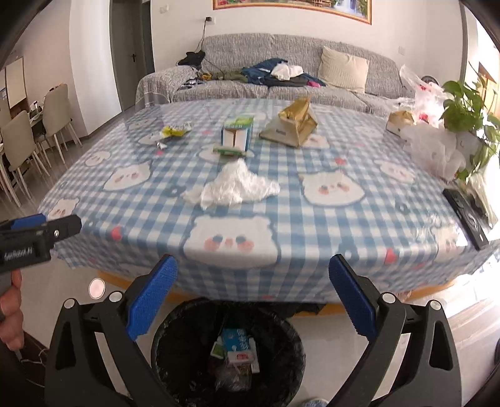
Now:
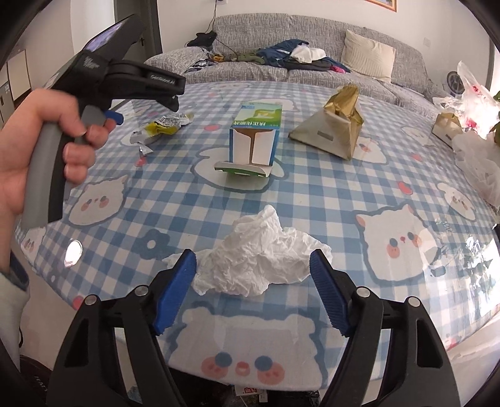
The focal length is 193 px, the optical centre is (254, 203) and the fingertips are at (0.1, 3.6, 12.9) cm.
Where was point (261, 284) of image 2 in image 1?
[238, 197]
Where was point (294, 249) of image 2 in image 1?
[256, 182]
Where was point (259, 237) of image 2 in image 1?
[235, 170]
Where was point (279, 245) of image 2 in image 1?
[247, 177]
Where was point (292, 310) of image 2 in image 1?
[257, 213]
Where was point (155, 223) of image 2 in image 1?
[176, 181]
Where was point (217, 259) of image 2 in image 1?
[214, 184]
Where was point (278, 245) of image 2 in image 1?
[246, 177]
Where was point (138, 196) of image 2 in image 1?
[162, 170]
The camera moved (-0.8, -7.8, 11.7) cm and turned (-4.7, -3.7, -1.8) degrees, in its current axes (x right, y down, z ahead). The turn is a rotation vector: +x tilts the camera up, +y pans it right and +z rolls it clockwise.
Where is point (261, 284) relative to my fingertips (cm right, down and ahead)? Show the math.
Match in image 1: (238, 197)
Lens distortion: small
With the camera's turn undone = (238, 197) rotated by (4.7, 3.7, 1.8) degrees = (251, 181)
Shift in y = 181 - 284 = -103 px
Pixels from centre = 181 - 203 = -22 px
Depth = (focal length · move down - pixels from centre · move ahead) / shift = (193 · (-7.8) - (-22) · 11.7) / (-103) = (-1505.4 - (-257.4)) / (-103) = -1248 / (-103) = 12.1 cm
Right of the camera ≈ 0.5 cm
Down from the camera ≈ 5.3 cm
From the fingertips = (right, down, depth) - fingertips = (0.5, 5.3, 12.1) - (0.1, 3.6, 12.9) = (0.4, 1.7, -0.8) cm
Would the fingertips close on that exact spot? maybe
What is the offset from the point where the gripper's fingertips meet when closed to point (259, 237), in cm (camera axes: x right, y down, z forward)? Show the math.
Match in image 1: (235, 170)
Lens distortion: small
With the camera's turn undone = (235, 170) rotated by (4.7, 3.7, 1.8) degrees = (249, 153)
Shift in y = 153 - 237 = -84 px
Pixels from centre = 153 - 203 = -50 px
Depth = (focal length · move down - pixels from centre · move ahead) / shift = (193 · (-7.8) - (-50) · 11.7) / (-84) = (-1505.4 - (-585)) / (-84) = -920.4 / (-84) = 11.0 cm
Right of the camera = (x - centre x) · depth / focal length = (259 - 254) · 11.0 / 193 = 0.3 cm
Down from the camera = (y - centre y) · depth / focal length = (237 - 203) · 11.0 / 193 = 1.9 cm
From the fingertips = (right, down, depth) - fingertips = (0.3, 1.9, 11.0) - (0.1, 3.6, 12.9) = (0.2, -1.7, -1.9) cm
Would the fingertips close on that exact spot? no
